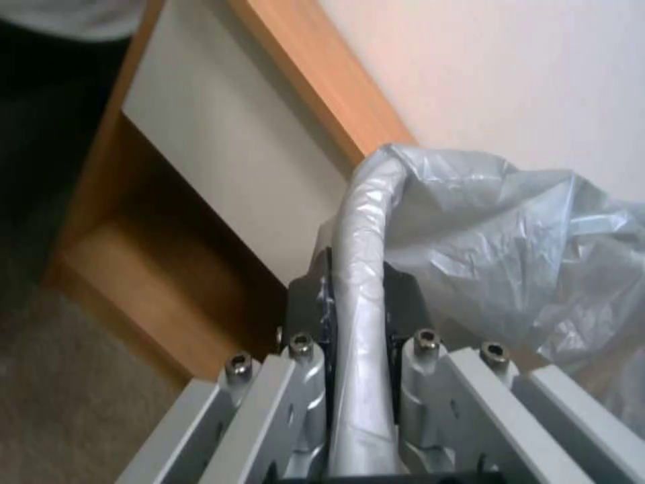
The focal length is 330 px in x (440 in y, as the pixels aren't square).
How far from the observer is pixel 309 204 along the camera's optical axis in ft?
1.181

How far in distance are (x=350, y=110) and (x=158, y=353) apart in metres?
0.393

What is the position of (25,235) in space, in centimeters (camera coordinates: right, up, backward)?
(-43.7, 1.2, -47.1)

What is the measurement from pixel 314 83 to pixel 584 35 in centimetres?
52.2

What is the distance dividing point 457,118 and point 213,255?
51.0 cm

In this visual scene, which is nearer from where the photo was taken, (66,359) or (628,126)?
(66,359)

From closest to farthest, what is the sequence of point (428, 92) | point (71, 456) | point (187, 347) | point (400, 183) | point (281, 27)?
point (400, 183)
point (281, 27)
point (71, 456)
point (187, 347)
point (428, 92)

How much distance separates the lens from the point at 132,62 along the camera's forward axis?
0.322m

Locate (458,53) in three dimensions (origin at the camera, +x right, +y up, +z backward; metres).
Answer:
(0.239, 0.257, -0.579)

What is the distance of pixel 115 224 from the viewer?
51.4cm

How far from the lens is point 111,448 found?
0.441 metres

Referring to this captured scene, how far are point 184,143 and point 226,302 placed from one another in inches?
12.06

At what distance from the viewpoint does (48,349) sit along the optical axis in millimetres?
436

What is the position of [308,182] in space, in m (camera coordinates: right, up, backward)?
(-0.017, 0.051, -0.350)

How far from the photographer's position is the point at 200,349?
530mm

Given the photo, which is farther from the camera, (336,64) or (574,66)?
(574,66)

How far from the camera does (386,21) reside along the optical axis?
57.2cm

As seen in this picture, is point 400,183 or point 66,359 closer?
point 400,183

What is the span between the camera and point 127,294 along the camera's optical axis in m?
0.483

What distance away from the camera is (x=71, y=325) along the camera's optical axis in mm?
466

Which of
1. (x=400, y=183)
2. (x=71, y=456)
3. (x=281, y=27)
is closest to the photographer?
(x=400, y=183)

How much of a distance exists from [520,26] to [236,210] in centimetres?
52.9

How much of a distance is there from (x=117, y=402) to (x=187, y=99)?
35.2 cm
